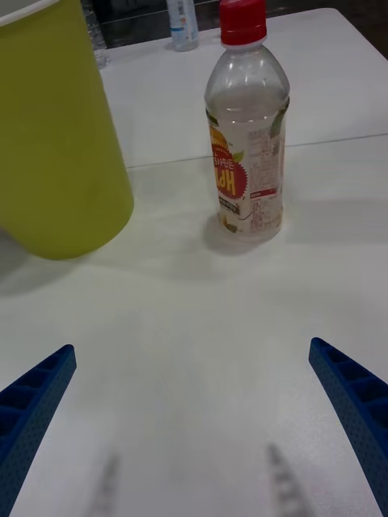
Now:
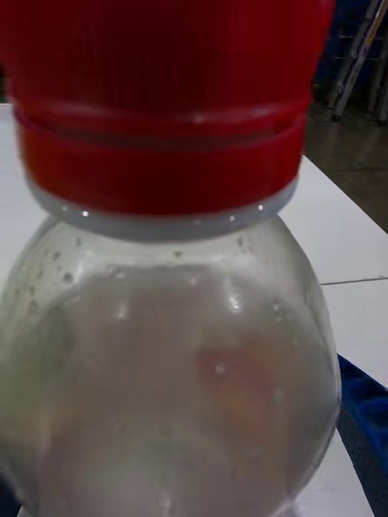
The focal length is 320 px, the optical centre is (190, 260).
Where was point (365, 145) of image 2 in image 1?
out of view
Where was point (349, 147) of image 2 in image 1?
out of view
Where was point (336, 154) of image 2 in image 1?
out of view
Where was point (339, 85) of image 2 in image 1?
out of view
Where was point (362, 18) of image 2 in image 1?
out of view
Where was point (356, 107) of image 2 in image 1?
out of view
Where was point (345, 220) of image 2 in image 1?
out of view
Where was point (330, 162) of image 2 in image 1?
out of view
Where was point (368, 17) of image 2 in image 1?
out of view
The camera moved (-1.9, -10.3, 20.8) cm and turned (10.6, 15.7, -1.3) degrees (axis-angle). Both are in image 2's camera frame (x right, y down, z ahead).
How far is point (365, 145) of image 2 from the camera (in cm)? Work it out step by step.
Same point in image 1: out of view, so can't triangulate
Depth ≈ 285.6 cm
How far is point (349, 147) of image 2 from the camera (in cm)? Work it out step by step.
Same point in image 1: out of view, so can't triangulate
Depth ≈ 280.0 cm
